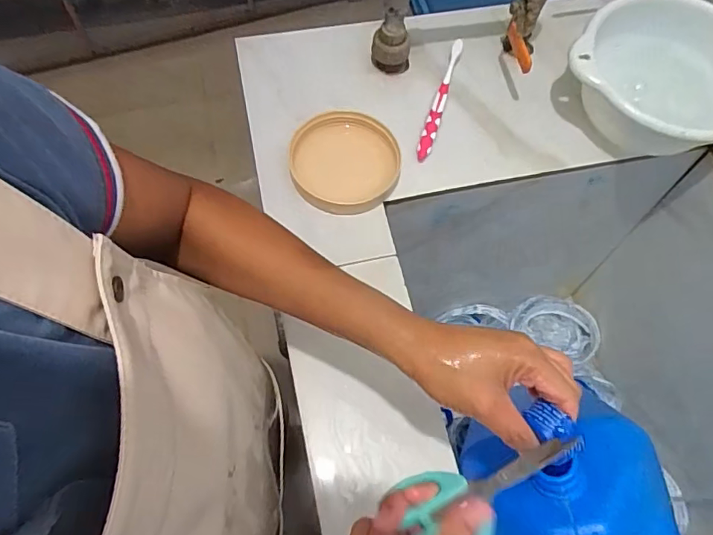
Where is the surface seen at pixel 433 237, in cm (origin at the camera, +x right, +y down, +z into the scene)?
(9.9, -3.9, 65.6)

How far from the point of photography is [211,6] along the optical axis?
1.778 metres

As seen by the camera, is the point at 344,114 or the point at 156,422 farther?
the point at 344,114

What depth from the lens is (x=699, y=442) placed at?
694 millimetres

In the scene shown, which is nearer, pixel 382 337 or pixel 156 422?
pixel 156 422

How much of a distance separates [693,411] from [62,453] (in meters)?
0.774

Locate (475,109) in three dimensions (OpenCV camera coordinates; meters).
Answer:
(0.143, -0.190, 0.614)

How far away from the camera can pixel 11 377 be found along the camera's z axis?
0.623 ft

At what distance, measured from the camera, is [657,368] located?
2.502 ft

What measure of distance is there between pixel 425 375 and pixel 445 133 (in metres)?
0.356

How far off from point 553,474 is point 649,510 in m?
0.085

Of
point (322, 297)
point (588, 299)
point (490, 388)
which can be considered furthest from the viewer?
point (588, 299)

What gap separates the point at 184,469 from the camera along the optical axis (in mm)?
246

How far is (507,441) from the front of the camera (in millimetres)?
318

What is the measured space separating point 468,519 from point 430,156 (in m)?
0.411

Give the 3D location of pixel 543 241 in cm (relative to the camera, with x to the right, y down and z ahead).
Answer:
(32.7, -4.5, 89.3)

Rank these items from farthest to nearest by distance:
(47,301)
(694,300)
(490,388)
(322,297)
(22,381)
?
1. (694,300)
2. (322,297)
3. (490,388)
4. (47,301)
5. (22,381)

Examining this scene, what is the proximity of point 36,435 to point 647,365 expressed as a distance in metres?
0.817

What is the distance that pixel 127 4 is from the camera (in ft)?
5.406

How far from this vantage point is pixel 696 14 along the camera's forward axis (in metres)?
0.576

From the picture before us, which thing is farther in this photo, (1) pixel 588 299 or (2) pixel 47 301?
(1) pixel 588 299

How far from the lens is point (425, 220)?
622 millimetres

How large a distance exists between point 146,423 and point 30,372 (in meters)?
0.049
